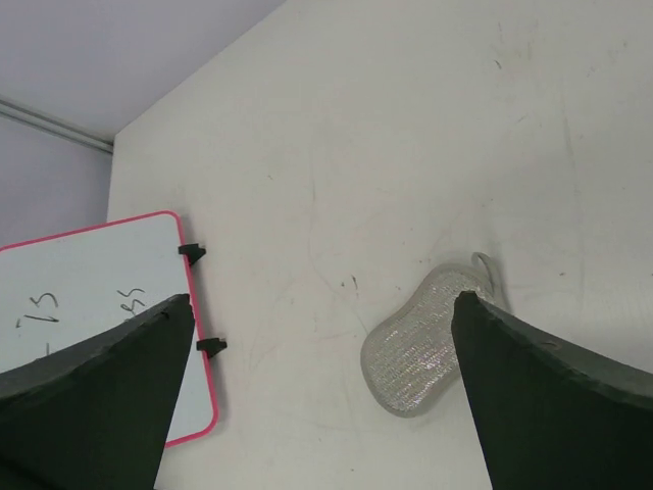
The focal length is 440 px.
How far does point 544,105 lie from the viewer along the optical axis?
40.0cm

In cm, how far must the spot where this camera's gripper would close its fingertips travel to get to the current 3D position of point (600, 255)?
29.5

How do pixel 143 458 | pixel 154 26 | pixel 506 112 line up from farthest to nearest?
pixel 154 26 → pixel 506 112 → pixel 143 458

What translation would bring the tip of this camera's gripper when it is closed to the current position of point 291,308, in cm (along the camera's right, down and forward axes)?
(-4.2, 5.9, 39.3)

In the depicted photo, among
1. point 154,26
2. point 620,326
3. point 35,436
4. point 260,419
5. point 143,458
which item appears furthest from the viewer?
point 154,26

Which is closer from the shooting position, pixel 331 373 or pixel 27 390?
pixel 27 390

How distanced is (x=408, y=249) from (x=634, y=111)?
224mm

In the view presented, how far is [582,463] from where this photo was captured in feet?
0.24

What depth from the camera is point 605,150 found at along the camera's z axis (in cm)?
36.0

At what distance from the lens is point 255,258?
23.71 inches

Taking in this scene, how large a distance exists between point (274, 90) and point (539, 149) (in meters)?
0.40

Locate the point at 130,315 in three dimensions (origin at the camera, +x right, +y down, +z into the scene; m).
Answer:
(-0.280, 0.101, 0.625)

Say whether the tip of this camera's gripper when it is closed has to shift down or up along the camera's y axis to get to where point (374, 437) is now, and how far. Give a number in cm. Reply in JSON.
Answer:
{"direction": "down", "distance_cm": 17.2}

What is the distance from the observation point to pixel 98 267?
65.7cm

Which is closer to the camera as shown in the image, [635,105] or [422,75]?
[635,105]

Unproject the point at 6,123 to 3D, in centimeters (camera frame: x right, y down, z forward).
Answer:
(-64.7, -24.7, 88.4)

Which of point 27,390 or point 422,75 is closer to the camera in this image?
point 27,390

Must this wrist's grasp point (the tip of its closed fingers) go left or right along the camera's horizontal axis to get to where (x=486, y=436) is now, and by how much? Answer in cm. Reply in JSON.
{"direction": "right", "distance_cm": 4.3}

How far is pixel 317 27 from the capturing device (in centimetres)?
62.2

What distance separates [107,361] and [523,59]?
0.45 m

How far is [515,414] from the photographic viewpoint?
3.82 inches

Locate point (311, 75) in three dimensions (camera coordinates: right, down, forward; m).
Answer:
(-0.021, -0.234, 0.609)

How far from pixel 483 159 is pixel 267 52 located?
415 millimetres

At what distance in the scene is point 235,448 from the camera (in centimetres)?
55.2

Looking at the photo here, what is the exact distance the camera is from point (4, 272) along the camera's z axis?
637 millimetres

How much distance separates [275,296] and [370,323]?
0.15 metres

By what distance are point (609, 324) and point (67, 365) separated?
0.37m
